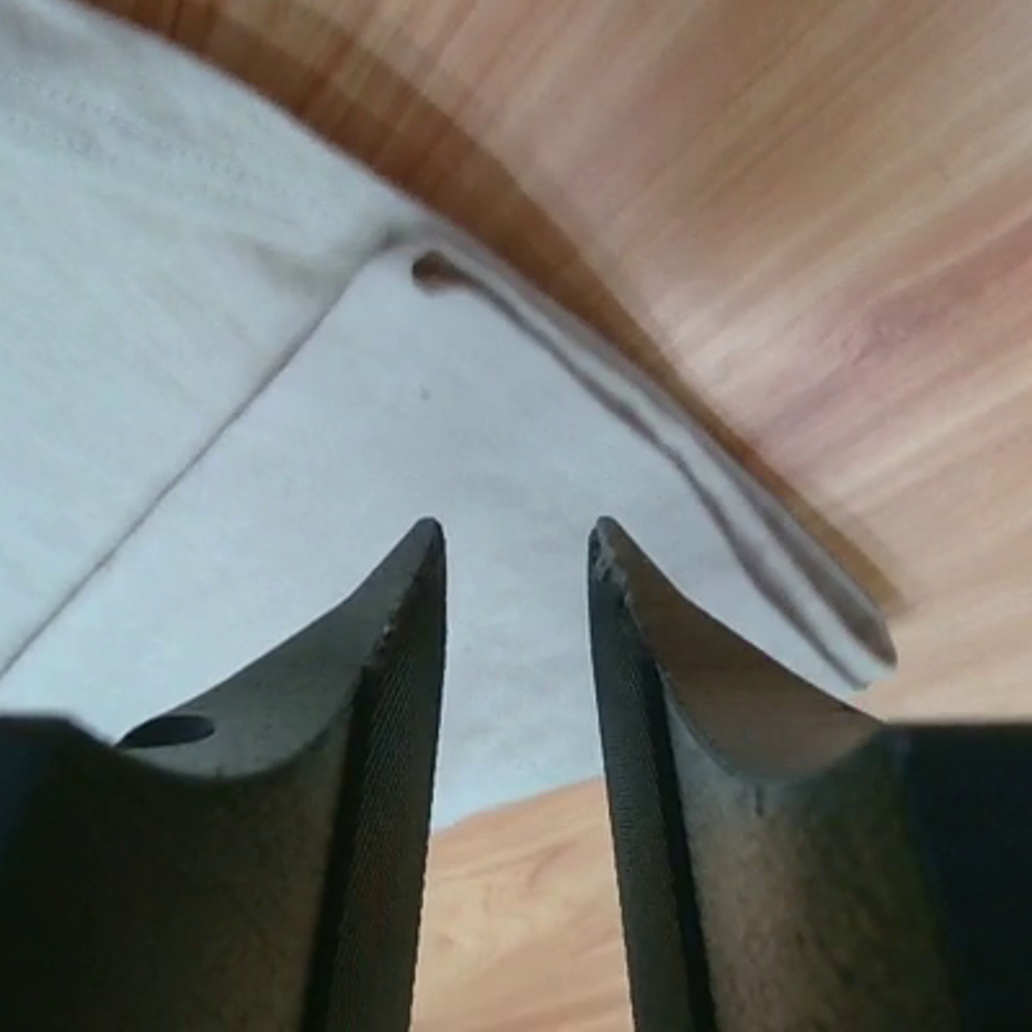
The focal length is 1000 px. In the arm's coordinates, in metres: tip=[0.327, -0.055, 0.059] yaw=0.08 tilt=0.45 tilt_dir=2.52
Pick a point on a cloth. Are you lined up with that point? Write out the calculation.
Cloth: pixel (91, 385)
Going straight down, the gripper lands at: (597, 404)
Offset right in the image ≈ -0.123 m
Offset up in the image ≈ -0.024 m
Image right, in the arm's axes = (cos(yaw), sin(yaw)) = (cos(0.08), sin(0.08)) = (0.997, 0.080)
Image up, in the arm's axes = (-sin(yaw), cos(yaw)) = (-0.080, 0.997)
Move = offset right * image right + offset up * image up = -0.123 * (0.997, 0.080) + (-0.024) * (-0.080, 0.997) = (-0.121, -0.034) m
Target = tip + move = (0.327, -0.055) + (-0.121, -0.034) = (0.206, -0.089) m
Length of the move = sqrt((-0.121)^2 + (-0.034)^2) = 0.126 m
Lined up (within 0.02 m)? 0.126 >= 0.02, so no
